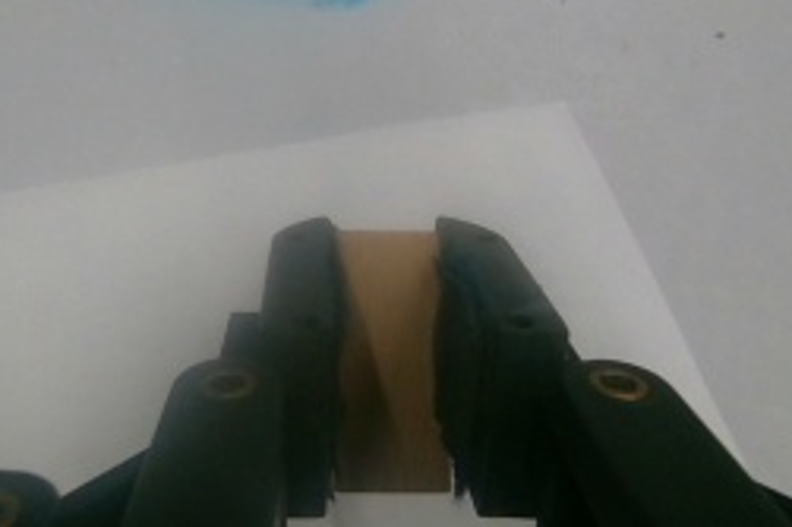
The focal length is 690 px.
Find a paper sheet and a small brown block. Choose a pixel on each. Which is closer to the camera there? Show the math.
Paper sheet: pixel (80, 282), depth ≈ 13.5 cm
Small brown block: pixel (389, 449), depth ≈ 9.4 cm
Depths: 9.4 < 13.5
Answer: small brown block
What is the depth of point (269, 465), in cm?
6.3
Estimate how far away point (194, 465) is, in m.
0.062
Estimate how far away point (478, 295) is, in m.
0.086
